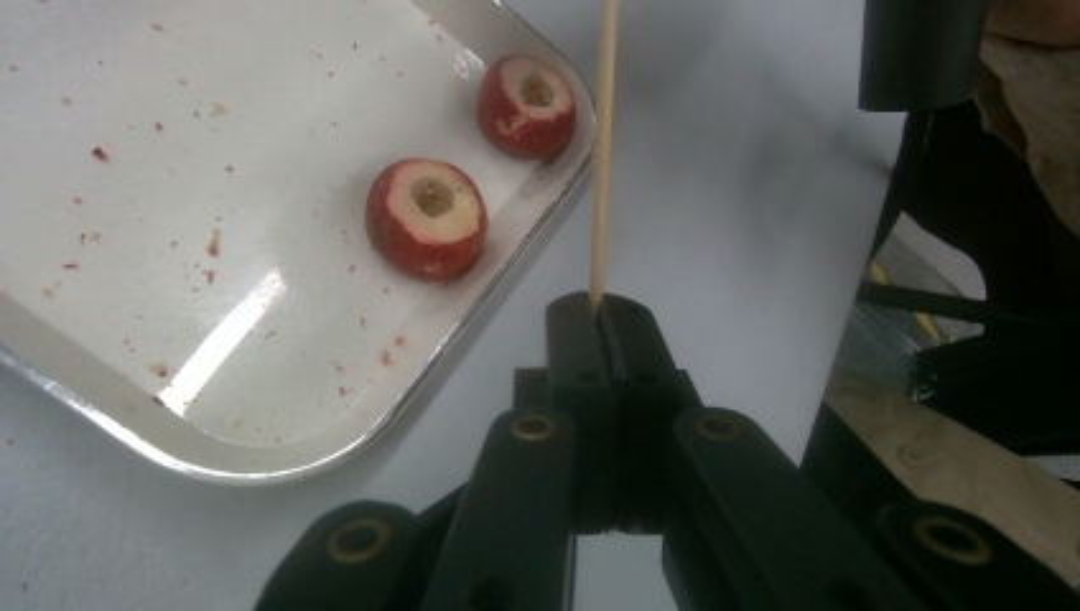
(1) A vertical line starts at the photo's centre and slides sideways. To cross the white tray at <212, 319> before reaching a side edge, which way should it slide, left or right?
Solution: left
(2) Suppose the picture is rotated 270 degrees counterclockwise. Is the white tray at <212, 319> then in the top or bottom half?
Solution: top
